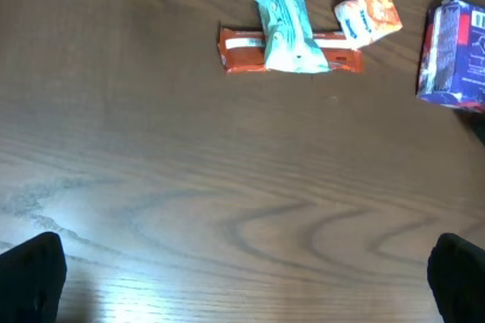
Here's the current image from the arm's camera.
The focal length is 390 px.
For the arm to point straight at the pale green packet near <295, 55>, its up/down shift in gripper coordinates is 3.7 cm down.
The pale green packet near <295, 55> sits 30.2 cm from the gripper's fingertips.
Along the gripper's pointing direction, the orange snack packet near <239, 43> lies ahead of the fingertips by 32.5 cm.
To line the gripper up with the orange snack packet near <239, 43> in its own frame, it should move 0.5 cm left and 3.3 cm down.
